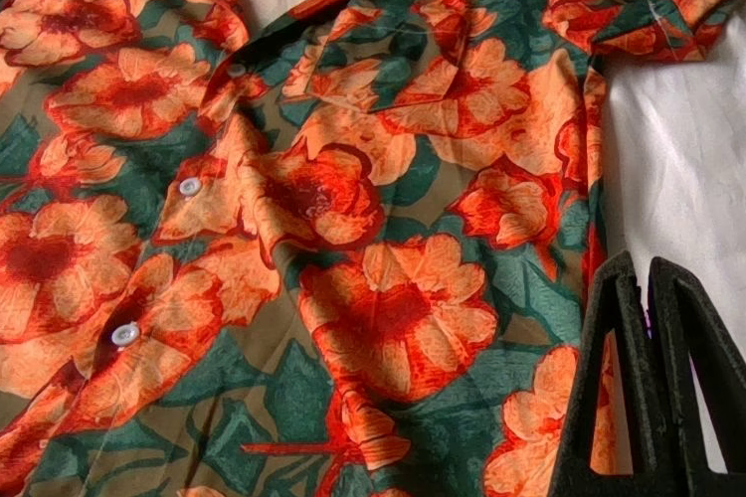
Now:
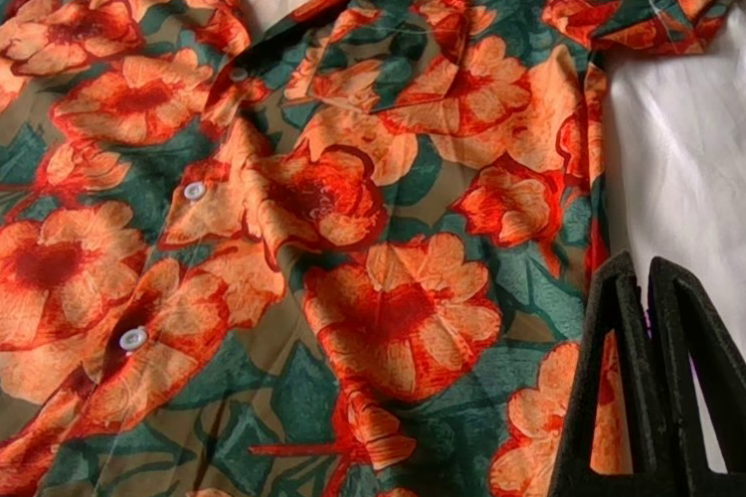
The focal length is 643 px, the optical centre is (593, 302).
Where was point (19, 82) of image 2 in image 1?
[13, 73]
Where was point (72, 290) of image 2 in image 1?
[63, 284]
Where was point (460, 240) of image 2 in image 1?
[457, 241]
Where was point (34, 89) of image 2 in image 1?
[28, 81]
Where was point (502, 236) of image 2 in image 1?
[499, 238]
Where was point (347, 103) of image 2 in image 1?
[346, 102]
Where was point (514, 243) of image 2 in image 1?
[511, 245]
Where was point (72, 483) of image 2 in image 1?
[60, 479]
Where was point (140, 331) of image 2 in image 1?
[133, 327]
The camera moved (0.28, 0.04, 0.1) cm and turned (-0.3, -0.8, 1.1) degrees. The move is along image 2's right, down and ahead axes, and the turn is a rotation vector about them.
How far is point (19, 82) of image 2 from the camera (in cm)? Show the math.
In image 1: (13, 73)
Lens distortion: small
Without the rotation = (13, 73) rotated by (0.3, 0.8, -1.1) degrees = (24, 83)
Parallax in x = 24 - 19 = 5 px, too small to triangulate
Estimated depth ≈ 44.4 cm
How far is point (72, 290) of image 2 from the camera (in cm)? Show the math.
In image 1: (63, 284)
Lens distortion: small
Without the rotation = (63, 284) rotated by (0.3, 0.8, -1.1) degrees = (78, 291)
Parallax in x = 78 - 72 = 6 px, too small to triangulate
Estimated depth ≈ 35.0 cm
